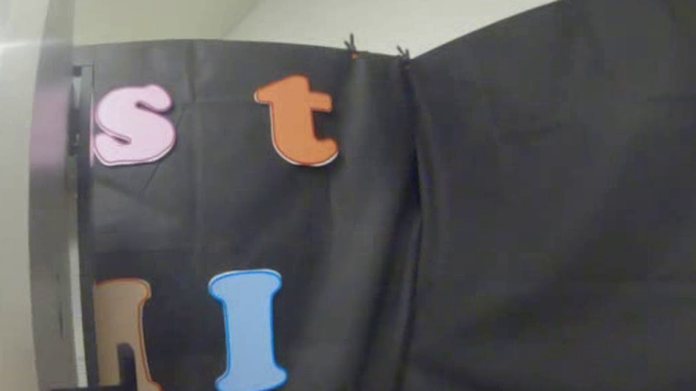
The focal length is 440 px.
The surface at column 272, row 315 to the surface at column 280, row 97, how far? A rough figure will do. Approximately 0.65 meters.
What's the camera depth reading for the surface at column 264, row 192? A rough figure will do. Approximately 1.07 meters.
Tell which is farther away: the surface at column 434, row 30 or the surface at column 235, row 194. The surface at column 434, row 30.
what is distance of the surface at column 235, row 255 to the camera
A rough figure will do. Approximately 1.01 meters.
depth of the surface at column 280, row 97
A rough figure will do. Approximately 1.15 meters.
